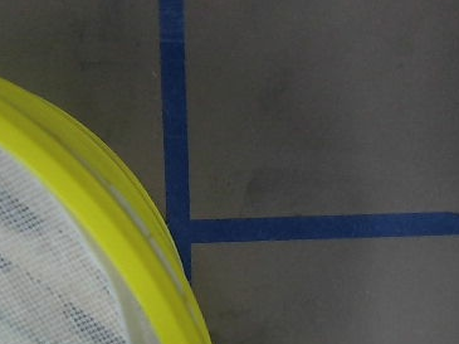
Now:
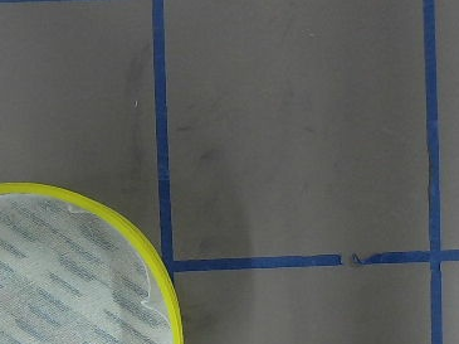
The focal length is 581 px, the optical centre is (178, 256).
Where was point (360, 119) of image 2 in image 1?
out of view
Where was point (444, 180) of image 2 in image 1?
out of view
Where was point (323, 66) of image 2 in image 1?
out of view
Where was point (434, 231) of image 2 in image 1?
out of view
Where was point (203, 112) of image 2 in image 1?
out of view
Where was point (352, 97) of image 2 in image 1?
out of view
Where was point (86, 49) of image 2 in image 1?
out of view
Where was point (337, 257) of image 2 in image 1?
out of view
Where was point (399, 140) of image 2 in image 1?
out of view
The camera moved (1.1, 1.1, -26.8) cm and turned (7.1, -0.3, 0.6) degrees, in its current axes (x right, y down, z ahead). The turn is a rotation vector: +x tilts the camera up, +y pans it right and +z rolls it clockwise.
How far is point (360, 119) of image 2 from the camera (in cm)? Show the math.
Match in image 1: out of view, so can't triangulate
Estimated depth ≈ 51.0 cm
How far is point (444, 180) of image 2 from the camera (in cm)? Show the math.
Match in image 1: out of view, so can't triangulate
Estimated depth ≈ 51.4 cm
